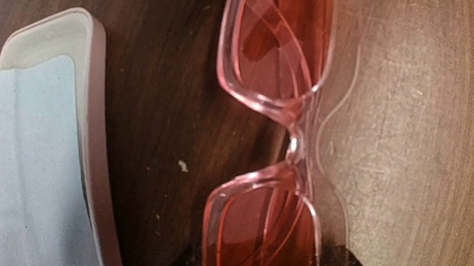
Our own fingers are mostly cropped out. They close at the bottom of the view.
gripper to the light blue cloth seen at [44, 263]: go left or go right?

Left, I think.

